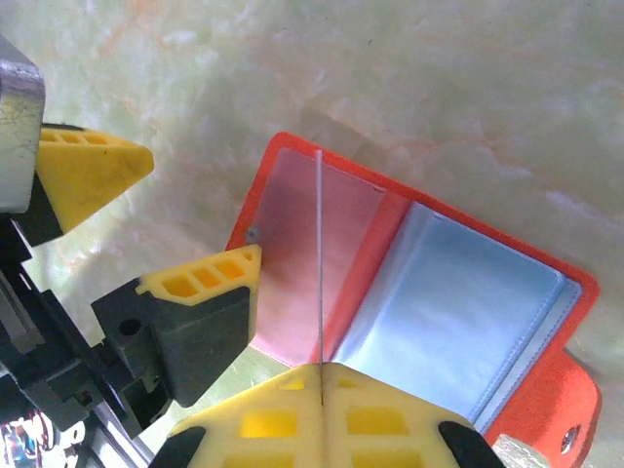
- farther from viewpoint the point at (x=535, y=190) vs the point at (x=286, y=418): the point at (x=535, y=190)
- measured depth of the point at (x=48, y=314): 13.8 centimetres
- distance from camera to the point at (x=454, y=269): 15.3 centimetres
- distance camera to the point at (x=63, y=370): 12.4 centimetres
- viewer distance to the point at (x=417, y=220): 15.9 centimetres
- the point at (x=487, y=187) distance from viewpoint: 15.5 centimetres
